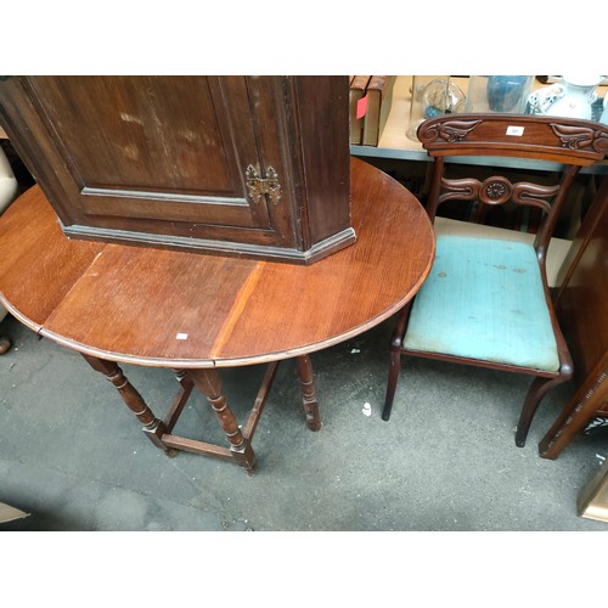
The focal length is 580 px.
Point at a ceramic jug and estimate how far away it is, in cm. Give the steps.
Position in the image: (567, 97)
Edge pixels: (532, 106), (601, 80)
Span in the image = √((601 - 532)² + (106 - 80)²) = 74 px
Actual span ≈ 20.2 cm
Distance = focal length × actual span / span in the image = 580 × 20.2 / 74 = 158.3 cm
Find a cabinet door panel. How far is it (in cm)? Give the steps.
Position in the image: (156, 147)
Edge pixels: (34, 103), (265, 206)
Span in the image = √((265 - 34)² + (206 - 103)²) = 253 px
Actual span ≈ 54.2 cm
Distance = focal length × actual span / span in the image = 580 × 54.2 / 253 = 124.3 cm
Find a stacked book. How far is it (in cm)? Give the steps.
Position in the image: (370, 107)
Edge pixels: (362, 145), (375, 76)
Span in the image = √((375 - 362)² + (145 - 76)²) = 70 px
Actual span ≈ 20.6 cm
Distance = focal length × actual span / span in the image = 580 × 20.6 / 70 = 170.7 cm
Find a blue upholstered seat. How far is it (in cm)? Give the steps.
Position in the image: (484, 305)
Edge pixels: (427, 279), (555, 339)
Span in the image = √((555 - 427)² + (339 - 279)²) = 141 px
Actual span ≈ 39.5 cm
Distance = focal length × actual span / span in the image = 580 × 39.5 / 141 = 162.5 cm
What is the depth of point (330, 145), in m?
1.226
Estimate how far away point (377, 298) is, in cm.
131.0
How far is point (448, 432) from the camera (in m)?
1.894
